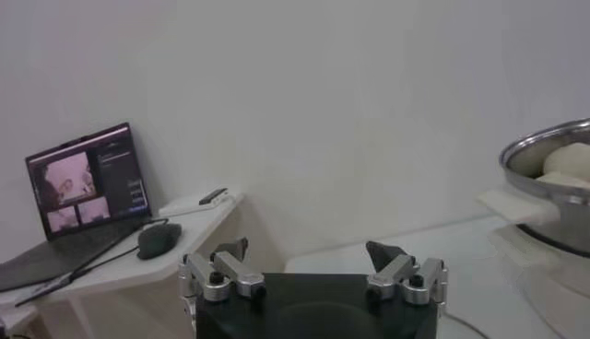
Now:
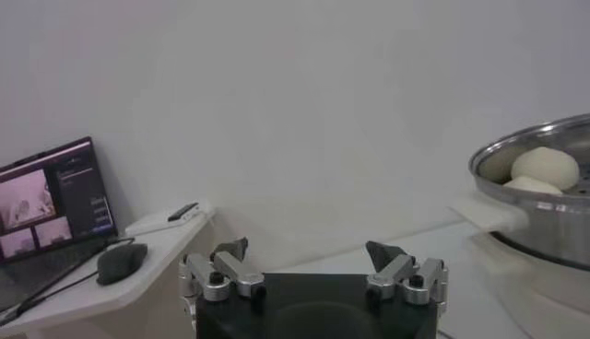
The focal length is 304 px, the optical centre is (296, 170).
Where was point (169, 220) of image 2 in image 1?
[200, 203]
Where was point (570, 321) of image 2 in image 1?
out of view
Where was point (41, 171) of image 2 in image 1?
[83, 154]
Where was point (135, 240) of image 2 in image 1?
[170, 221]
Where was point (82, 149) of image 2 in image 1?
[120, 134]
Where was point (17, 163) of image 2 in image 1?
[62, 145]
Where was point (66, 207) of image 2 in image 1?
[106, 188]
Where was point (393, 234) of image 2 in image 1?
[416, 225]
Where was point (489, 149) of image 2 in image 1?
[521, 144]
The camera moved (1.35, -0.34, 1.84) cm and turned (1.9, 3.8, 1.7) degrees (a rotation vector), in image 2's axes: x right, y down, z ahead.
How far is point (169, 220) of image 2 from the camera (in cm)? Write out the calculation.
Same point in image 1: (200, 203)
Lens distortion: small
With the camera's turn undone = (200, 203) rotated by (-1.9, -3.8, -1.7) degrees = (178, 217)
Shift in x = 178 - 169 = 9 px, too small to triangulate
Depth ≈ 66.2 cm
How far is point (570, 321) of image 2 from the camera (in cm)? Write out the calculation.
Same point in image 1: out of view, so can't triangulate
Depth ≈ 31.2 cm
